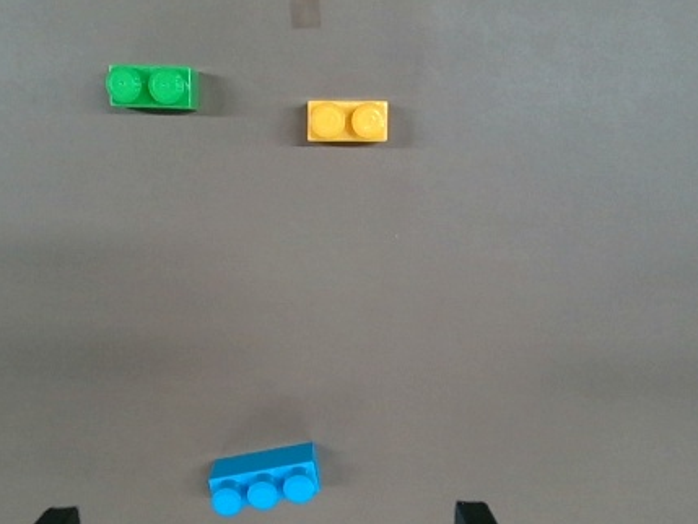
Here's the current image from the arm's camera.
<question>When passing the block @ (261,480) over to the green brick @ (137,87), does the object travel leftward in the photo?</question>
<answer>yes</answer>
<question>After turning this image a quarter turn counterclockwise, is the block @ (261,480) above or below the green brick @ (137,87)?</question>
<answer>above</answer>
